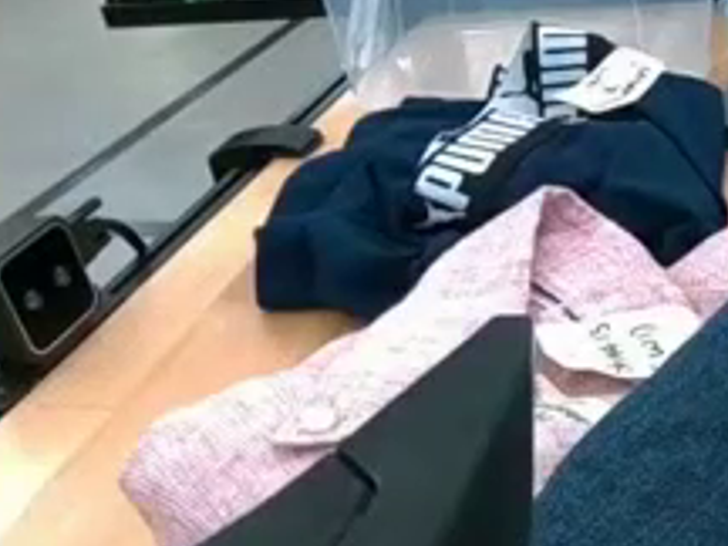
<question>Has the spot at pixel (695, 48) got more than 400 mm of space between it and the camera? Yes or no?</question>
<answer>Yes</answer>
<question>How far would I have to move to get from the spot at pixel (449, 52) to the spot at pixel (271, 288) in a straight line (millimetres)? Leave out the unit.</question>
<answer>215</answer>
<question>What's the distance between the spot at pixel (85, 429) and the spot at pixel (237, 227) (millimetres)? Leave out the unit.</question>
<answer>154</answer>
